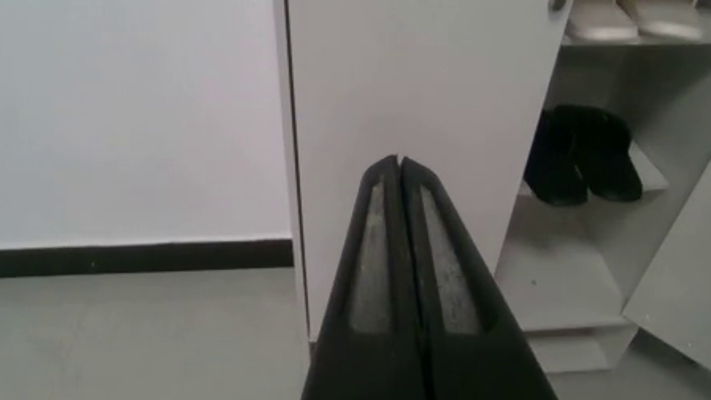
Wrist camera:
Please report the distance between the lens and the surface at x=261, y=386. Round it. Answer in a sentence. Looking through the camera, the surface at x=261, y=386 is about 0.78 metres away.
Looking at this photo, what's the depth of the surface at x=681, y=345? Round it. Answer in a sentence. The z-distance from the camera to the surface at x=681, y=345 is 0.68 metres.
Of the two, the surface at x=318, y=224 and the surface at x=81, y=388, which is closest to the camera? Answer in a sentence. From the camera's viewpoint, the closer of the surface at x=318, y=224 and the surface at x=81, y=388 is the surface at x=318, y=224.
